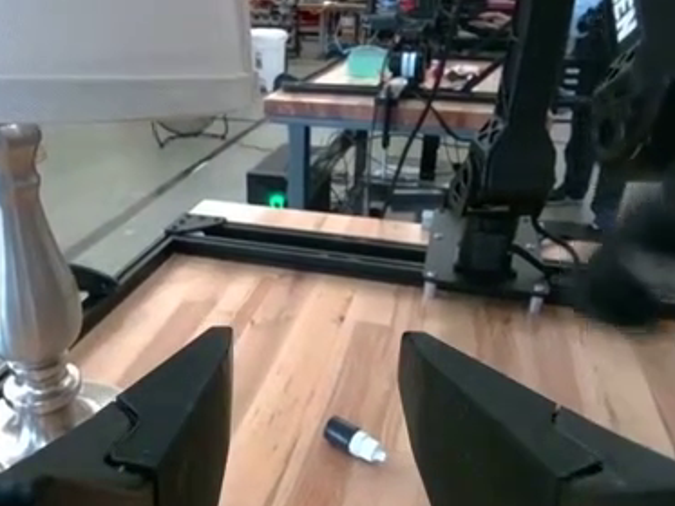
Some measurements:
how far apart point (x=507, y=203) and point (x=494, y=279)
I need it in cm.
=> My estimate is 9.0 centimetres.
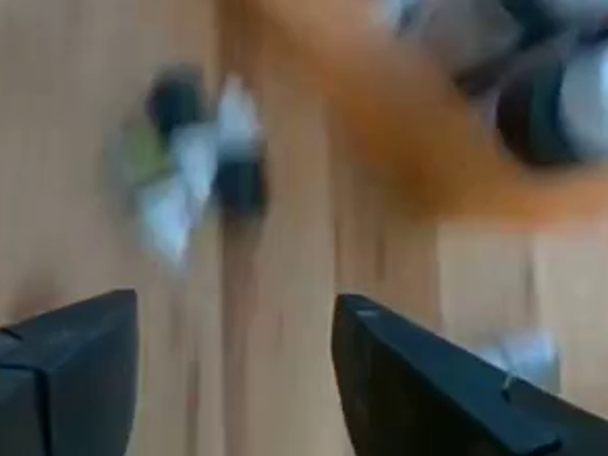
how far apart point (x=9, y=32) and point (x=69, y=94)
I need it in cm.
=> My estimate is 3.1 centimetres.
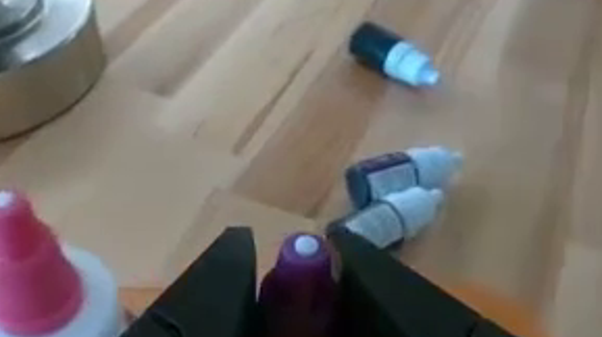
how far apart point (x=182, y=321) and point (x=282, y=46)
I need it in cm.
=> My estimate is 30.0 centimetres.
